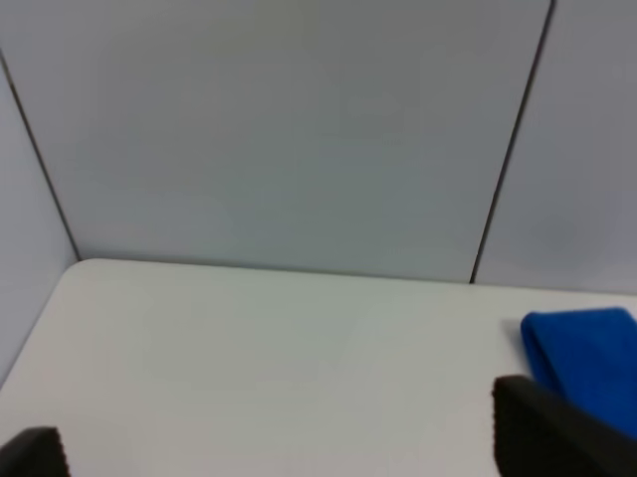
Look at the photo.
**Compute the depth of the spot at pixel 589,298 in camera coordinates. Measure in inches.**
23.9

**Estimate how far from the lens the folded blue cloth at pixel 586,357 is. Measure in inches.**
20.3

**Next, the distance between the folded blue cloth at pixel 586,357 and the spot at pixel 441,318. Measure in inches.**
5.0

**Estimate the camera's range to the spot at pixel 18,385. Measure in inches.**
18.8

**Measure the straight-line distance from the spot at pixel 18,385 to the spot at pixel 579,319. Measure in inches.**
18.8

